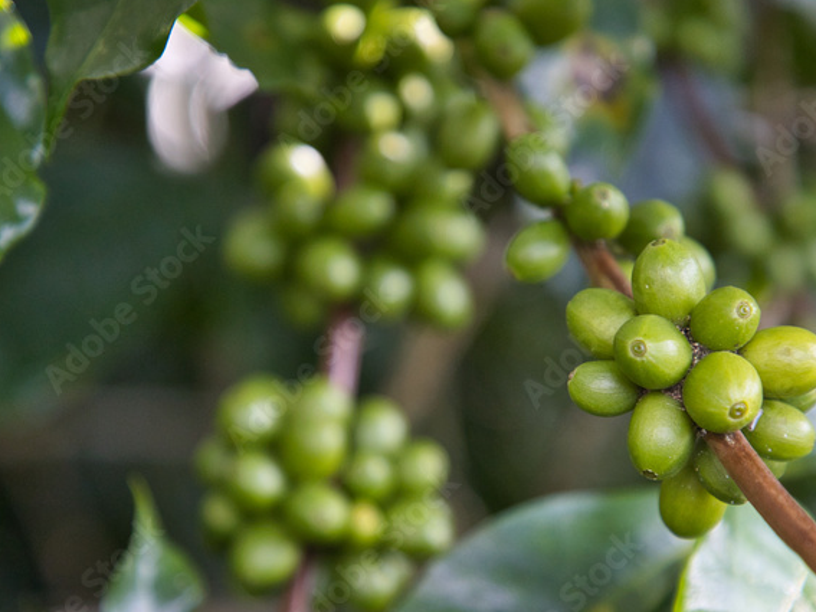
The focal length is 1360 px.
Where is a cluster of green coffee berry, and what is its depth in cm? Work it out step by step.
Pixel: (692, 378)
Edges: (632, 268), (776, 470)
Span in the image = √((776 - 632)² + (470 - 268)²) = 248 px
True span ≈ 3.4 cm
Depth = focal length · true span / span in the image = 1360 · 3.4 / 248 = 18.6 cm
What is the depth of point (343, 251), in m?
0.297
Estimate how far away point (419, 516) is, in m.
0.303
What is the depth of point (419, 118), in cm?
30.1
